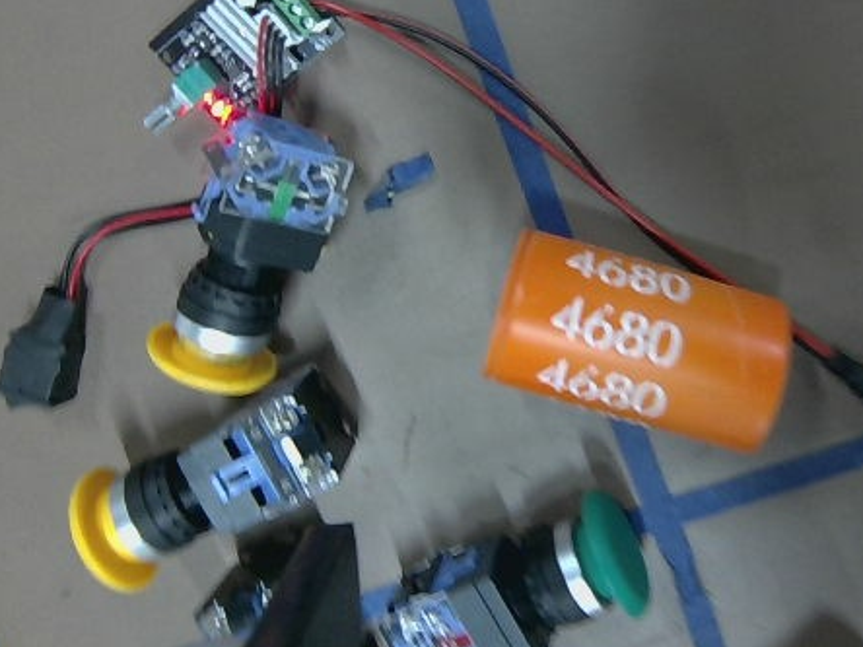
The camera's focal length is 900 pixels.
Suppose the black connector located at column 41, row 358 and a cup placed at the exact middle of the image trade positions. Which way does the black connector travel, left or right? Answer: right
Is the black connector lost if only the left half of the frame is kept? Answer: no
